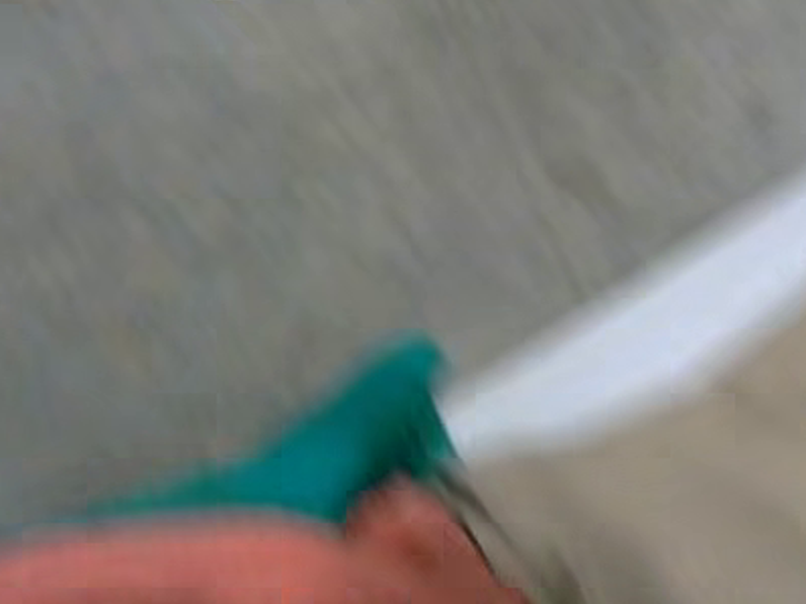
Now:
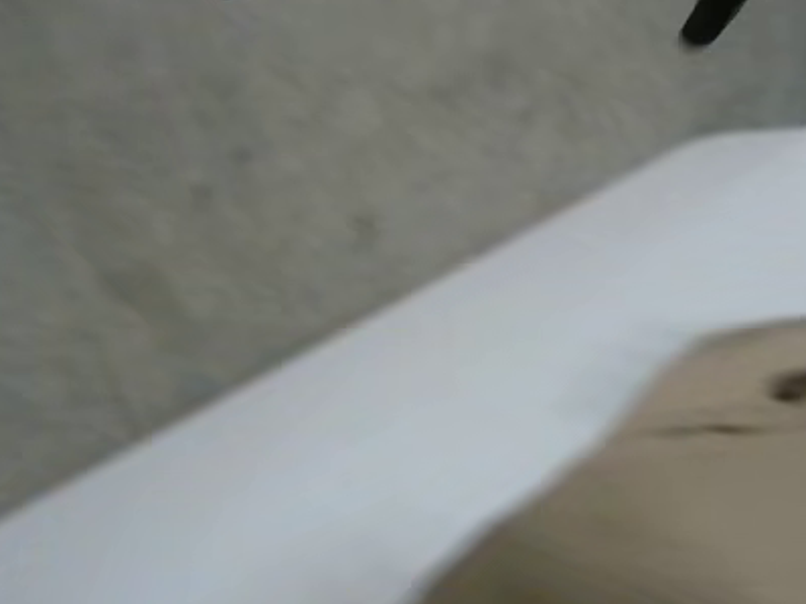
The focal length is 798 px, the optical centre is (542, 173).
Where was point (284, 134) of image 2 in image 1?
[685, 29]
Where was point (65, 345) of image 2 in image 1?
[528, 231]
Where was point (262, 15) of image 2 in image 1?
out of view
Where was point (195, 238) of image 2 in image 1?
[619, 132]
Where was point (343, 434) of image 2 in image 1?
out of view
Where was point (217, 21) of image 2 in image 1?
out of view
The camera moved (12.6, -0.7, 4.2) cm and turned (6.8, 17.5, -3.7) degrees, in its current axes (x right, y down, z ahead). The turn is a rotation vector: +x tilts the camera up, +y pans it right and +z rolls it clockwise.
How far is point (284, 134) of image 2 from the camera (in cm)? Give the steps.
Match in image 1: (685, 29)
Lens distortion: small
Corrected for the turn = (685, 29) rotated by (-6.8, -17.5, 3.7) degrees = (445, 128)
Shift in x = 445 − 284 = 161 px
Pixels from centre = 445 − 542 = -97 px
Depth = (focal length × move right − pixels from centre × move ahead) / shift = (798 × 12.6 − (-97) × 4.2) / 161 = (10054.8 − (-407.4)) / 161 = 10462.2 / 161 = 65.0 cm
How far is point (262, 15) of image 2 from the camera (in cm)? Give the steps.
Match in image 1: out of view, so can't triangulate
Depth ≈ 63.4 cm
